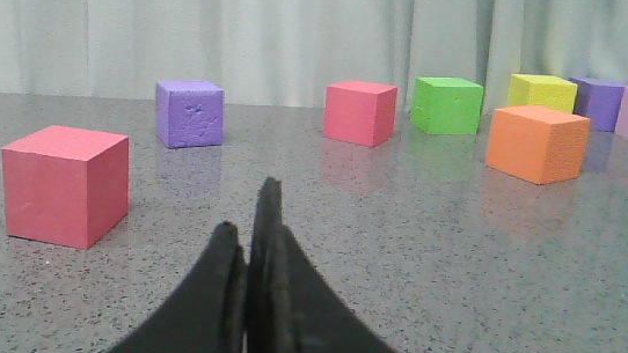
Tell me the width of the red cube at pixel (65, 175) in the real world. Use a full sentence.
The breadth of the red cube at pixel (65, 175) is about 3.1 inches.
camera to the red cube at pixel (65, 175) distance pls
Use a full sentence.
The camera is separated from the red cube at pixel (65, 175) by 13.9 inches.
